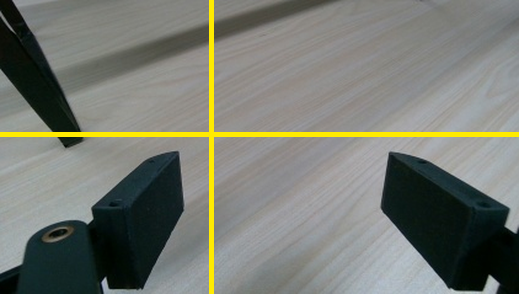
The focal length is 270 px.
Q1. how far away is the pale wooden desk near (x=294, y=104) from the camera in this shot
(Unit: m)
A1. 0.203 meters.

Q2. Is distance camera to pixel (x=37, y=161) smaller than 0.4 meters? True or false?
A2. True.

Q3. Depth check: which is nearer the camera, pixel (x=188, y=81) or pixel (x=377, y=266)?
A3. Pixel (x=377, y=266).

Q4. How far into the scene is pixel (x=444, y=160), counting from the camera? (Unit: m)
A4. 0.171 meters.

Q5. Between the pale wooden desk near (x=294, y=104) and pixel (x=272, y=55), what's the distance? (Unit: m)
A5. 0.069 meters.

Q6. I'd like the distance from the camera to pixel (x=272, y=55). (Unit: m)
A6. 0.247 meters.

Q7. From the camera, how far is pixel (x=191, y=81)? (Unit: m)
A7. 0.219 meters.

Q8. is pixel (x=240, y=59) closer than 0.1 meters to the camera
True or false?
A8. False.

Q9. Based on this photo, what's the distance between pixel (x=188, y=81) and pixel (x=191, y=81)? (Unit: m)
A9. 0.002 meters.

